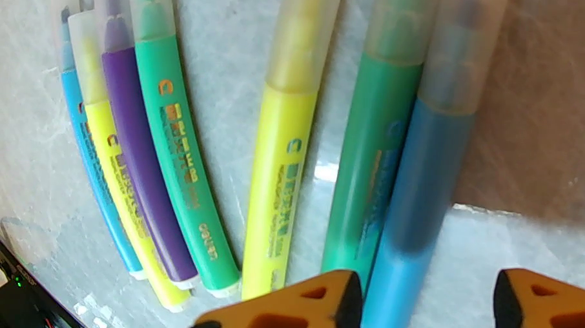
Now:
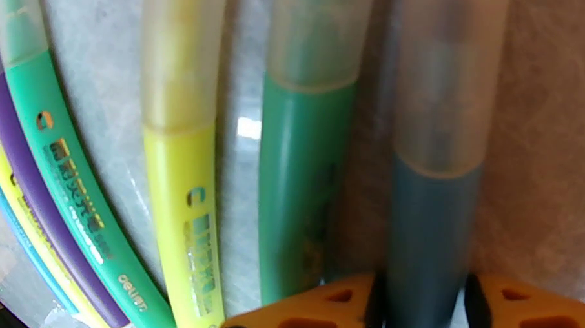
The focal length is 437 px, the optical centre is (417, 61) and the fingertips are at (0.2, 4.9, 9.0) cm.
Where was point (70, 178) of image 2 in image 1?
[177, 136]
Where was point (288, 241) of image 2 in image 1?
[362, 179]
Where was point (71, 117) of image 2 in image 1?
[186, 90]
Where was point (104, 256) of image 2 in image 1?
[190, 205]
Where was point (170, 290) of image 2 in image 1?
[249, 234]
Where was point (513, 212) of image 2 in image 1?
[526, 176]
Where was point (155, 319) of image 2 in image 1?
[220, 270]
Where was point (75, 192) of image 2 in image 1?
[179, 148]
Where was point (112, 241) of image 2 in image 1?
[200, 194]
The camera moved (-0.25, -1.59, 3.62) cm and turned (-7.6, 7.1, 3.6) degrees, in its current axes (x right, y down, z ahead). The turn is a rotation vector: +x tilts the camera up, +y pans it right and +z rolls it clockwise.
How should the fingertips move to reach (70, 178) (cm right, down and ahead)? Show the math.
Match in image 1: (177, 136)
Lens distortion: too large to triangulate
Depth by eye ≈ 7.8 cm
Right of the camera ≈ -8.9 cm
Down from the camera ≈ 3.0 cm
From the fingertips = (right, down, depth) − fingertips = (-8.9, 3.0, 7.8) − (0.2, 4.9, 9.0) = (-9.1, -1.9, -1.2) cm
Between the fingers? no
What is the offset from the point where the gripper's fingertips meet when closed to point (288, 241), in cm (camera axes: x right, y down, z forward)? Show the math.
Match in image 1: (362, 179)
Lens distortion: too large to triangulate
Depth by eye ≈ 7.2 cm
Right of the camera ≈ -2.4 cm
Down from the camera ≈ 3.3 cm
From the fingertips = (right, down, depth) − fingertips = (-2.4, 3.3, 7.2) − (0.2, 4.9, 9.0) = (-2.6, -1.6, -1.8) cm
Between the fingers? no
